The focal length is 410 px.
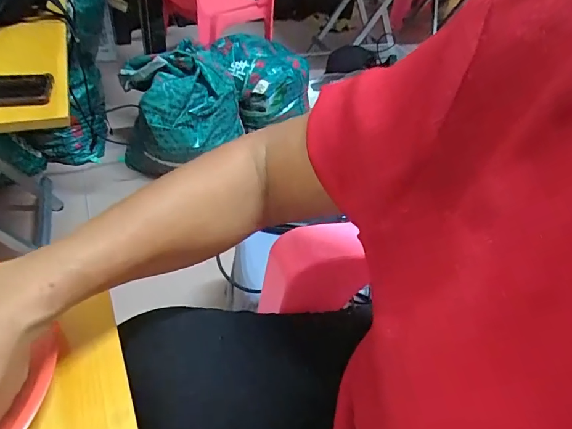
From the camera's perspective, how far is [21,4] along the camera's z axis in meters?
0.686

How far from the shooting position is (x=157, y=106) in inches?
38.61

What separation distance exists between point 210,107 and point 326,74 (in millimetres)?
554

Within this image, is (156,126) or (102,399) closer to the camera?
(102,399)

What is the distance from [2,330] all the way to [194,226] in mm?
128

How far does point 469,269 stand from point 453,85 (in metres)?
0.091

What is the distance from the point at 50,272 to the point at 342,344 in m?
0.273

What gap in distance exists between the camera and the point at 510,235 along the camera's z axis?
0.191 m

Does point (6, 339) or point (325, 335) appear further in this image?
point (325, 335)

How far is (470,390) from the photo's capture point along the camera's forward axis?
20.9 cm

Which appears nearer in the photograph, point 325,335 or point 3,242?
point 325,335

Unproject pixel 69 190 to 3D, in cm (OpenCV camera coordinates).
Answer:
(-58.3, -6.6, 105.4)

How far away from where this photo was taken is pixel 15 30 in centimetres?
66.3

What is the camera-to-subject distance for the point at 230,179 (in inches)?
11.69

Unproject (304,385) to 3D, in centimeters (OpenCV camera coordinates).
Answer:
(1.6, 15.6, 37.6)

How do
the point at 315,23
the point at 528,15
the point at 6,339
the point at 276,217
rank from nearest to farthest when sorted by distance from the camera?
the point at 528,15 → the point at 6,339 → the point at 276,217 → the point at 315,23

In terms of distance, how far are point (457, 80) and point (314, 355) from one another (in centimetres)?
27.6

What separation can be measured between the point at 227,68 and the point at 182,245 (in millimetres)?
979

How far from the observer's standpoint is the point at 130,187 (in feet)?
3.671

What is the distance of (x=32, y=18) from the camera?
68.7cm

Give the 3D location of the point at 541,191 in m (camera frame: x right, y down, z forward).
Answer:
(0.105, -0.010, 0.179)

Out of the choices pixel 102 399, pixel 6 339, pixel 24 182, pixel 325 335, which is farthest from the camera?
pixel 24 182

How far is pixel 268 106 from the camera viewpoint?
1.246 meters
